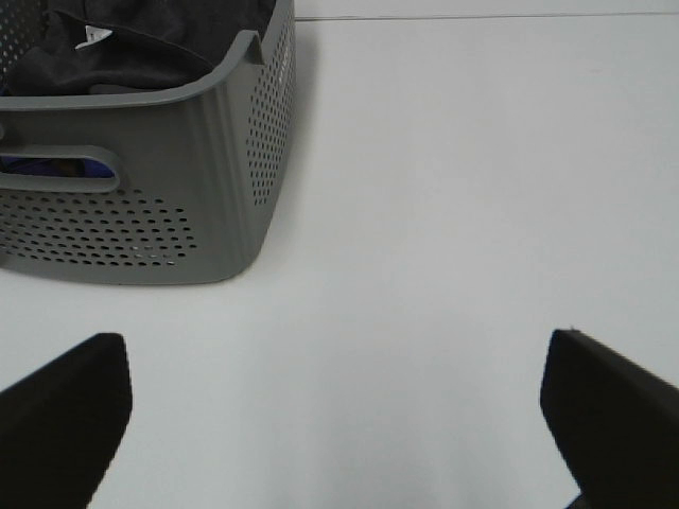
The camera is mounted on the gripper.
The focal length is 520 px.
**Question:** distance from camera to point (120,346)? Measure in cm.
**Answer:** roughly 11.6 cm

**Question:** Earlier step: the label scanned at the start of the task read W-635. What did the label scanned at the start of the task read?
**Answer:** The label read W-635.

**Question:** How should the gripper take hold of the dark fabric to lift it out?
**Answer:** Pinch a loose fold and lift slowly.

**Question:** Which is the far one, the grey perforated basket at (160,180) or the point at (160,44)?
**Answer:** the point at (160,44)

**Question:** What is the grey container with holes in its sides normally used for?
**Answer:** Holding laundry or other household items.

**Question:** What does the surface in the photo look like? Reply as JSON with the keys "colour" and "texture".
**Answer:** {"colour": "white", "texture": "smooth"}

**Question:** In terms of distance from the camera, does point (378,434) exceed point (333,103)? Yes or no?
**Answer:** no

